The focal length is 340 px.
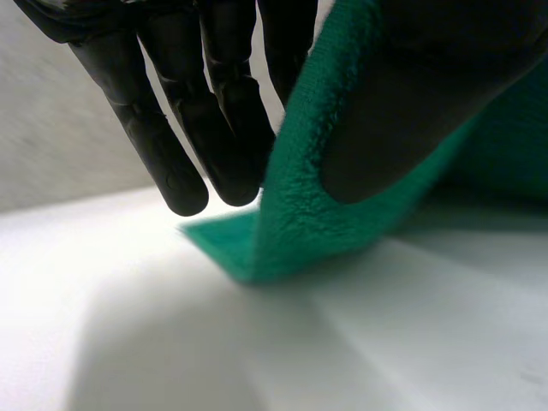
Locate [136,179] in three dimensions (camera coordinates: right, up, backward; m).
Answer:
(-0.235, 0.049, -0.569)

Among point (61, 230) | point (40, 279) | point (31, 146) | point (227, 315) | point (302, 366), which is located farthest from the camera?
point (31, 146)

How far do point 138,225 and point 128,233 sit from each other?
0.075 feet

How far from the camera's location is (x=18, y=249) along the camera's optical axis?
1.049 ft

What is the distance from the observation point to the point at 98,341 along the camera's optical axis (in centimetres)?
19.0

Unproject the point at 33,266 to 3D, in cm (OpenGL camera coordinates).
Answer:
(-20.3, -4.9, -28.1)

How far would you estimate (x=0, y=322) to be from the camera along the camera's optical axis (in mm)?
209

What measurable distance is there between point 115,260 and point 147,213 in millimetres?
128

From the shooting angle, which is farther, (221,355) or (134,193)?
(134,193)

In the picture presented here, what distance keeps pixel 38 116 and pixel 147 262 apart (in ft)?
1.233

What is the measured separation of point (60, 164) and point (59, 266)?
1.013 feet

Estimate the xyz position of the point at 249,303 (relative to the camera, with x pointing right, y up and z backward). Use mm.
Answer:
(-16, -60, -213)

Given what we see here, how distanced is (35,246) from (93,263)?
9.1 cm

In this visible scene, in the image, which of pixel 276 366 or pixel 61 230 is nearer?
pixel 276 366

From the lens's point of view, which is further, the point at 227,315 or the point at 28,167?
the point at 28,167

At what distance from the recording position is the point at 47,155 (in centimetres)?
51.0

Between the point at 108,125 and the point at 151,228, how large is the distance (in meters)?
0.278

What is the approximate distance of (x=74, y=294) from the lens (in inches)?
9.38

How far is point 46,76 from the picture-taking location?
49.1cm

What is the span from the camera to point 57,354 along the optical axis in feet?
0.593

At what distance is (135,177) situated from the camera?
56.8cm

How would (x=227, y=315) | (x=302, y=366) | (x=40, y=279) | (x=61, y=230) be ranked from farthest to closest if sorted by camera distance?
(x=61, y=230), (x=40, y=279), (x=227, y=315), (x=302, y=366)

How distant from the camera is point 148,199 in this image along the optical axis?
1.565ft
